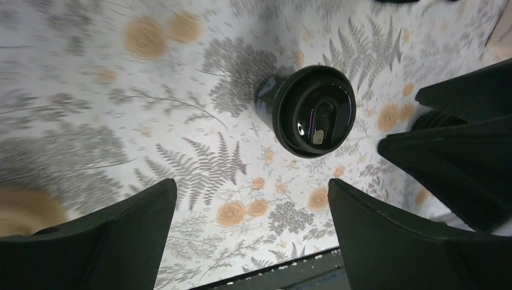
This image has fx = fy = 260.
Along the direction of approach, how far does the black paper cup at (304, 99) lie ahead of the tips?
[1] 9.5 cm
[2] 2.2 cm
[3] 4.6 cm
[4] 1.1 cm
1
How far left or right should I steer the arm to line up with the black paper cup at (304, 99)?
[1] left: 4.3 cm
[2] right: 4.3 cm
2
